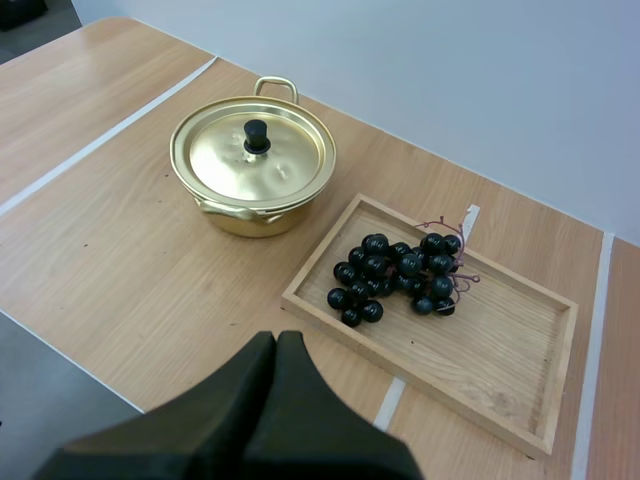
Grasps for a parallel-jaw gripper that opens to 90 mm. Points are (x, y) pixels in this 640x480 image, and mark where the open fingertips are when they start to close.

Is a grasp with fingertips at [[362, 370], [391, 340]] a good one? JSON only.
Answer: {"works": true}

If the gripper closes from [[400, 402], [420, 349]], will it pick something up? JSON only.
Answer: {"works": true}

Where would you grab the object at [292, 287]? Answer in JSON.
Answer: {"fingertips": [[398, 395], [417, 352]]}

